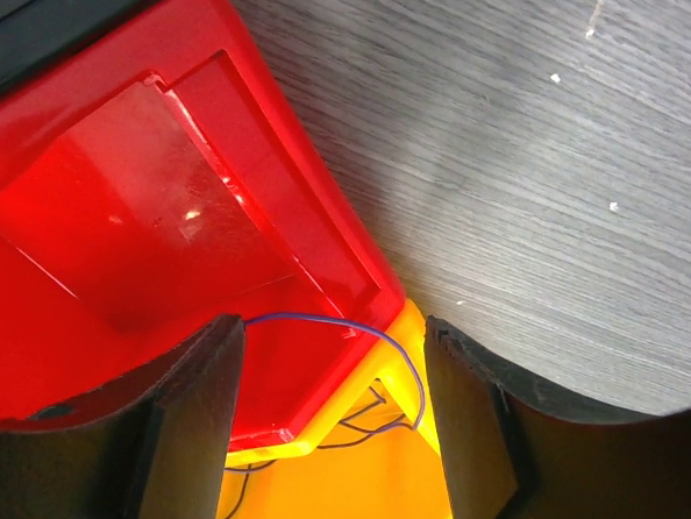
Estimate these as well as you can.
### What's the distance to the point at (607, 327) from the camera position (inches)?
8.1 inches

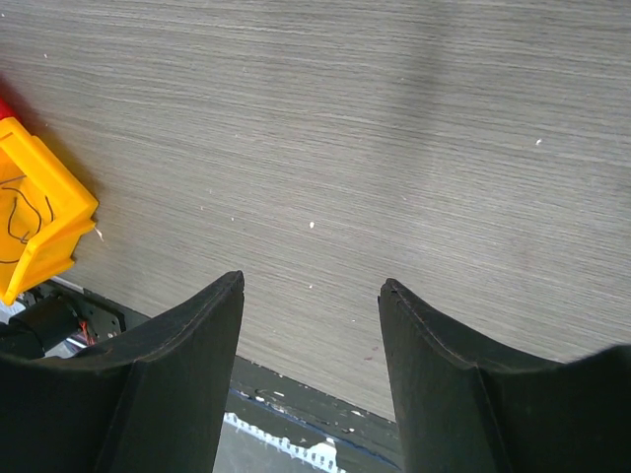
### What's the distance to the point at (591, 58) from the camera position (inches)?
8.1 inches

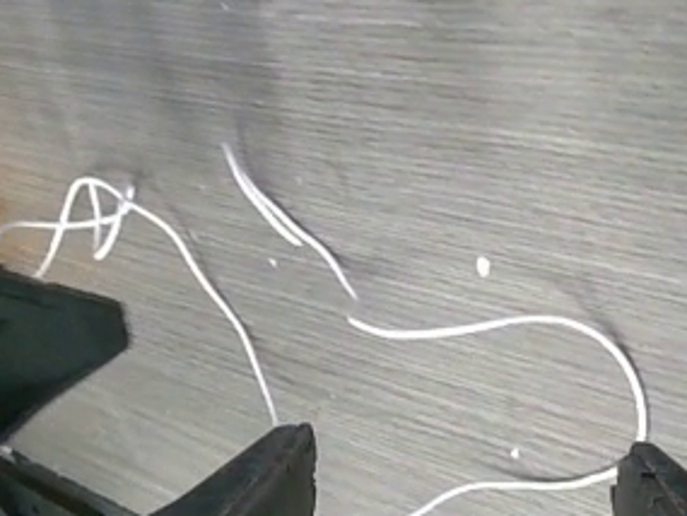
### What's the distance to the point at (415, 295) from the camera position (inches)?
10.4 inches

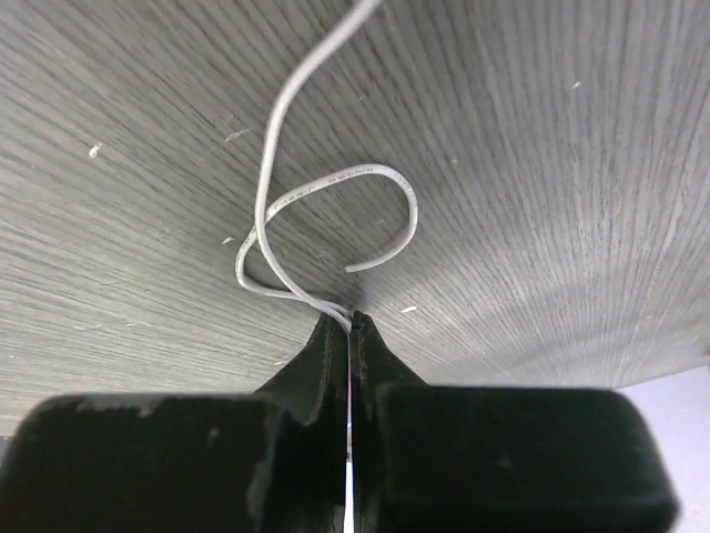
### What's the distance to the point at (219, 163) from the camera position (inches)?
3.1 inches

